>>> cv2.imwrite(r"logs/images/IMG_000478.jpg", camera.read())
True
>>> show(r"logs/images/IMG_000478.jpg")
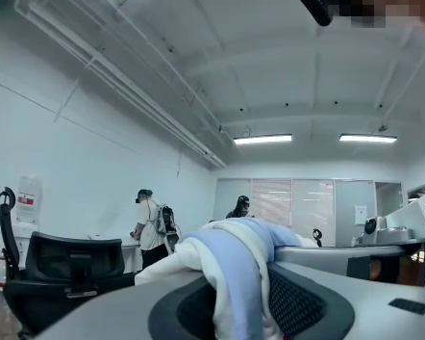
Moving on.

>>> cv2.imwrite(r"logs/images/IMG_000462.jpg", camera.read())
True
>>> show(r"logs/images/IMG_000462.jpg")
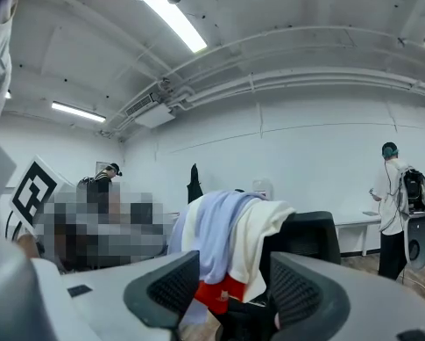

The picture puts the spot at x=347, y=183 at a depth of 1.27m.
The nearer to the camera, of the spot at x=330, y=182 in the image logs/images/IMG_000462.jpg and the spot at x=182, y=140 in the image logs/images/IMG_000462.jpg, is the spot at x=330, y=182 in the image logs/images/IMG_000462.jpg.
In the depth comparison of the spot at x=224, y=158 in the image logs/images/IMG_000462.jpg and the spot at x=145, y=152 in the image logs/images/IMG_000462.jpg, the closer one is the spot at x=224, y=158 in the image logs/images/IMG_000462.jpg.
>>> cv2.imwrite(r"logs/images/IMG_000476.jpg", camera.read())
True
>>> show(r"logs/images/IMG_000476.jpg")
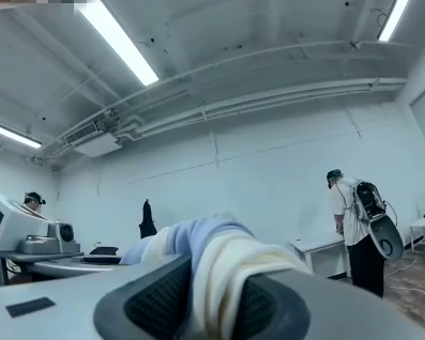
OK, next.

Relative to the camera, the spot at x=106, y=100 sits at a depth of 2.28m.
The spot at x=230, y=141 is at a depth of 2.50m.
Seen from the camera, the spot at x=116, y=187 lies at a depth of 2.73m.
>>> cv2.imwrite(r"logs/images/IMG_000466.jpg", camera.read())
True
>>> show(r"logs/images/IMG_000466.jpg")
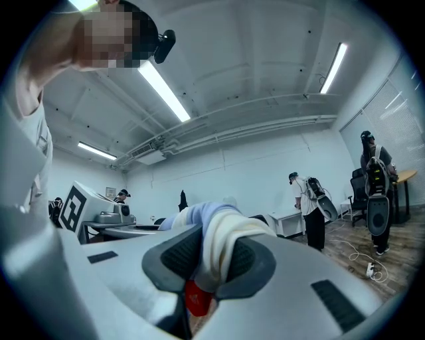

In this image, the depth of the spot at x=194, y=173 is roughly 2.70m.
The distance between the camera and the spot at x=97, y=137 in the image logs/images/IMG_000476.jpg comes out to 2.32m.
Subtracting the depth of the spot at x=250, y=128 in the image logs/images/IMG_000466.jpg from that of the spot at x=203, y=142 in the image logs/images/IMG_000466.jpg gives 0.34m.
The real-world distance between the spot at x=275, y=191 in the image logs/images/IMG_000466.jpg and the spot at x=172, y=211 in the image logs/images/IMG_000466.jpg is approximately 2.71m.
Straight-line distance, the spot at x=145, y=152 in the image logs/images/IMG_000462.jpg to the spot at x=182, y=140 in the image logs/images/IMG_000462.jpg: 1.26m.
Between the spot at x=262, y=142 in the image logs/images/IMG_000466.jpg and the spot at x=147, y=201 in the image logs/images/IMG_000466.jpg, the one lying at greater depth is the spot at x=147, y=201 in the image logs/images/IMG_000466.jpg.
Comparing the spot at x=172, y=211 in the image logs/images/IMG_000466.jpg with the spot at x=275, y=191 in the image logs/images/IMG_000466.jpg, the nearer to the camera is the spot at x=275, y=191 in the image logs/images/IMG_000466.jpg.
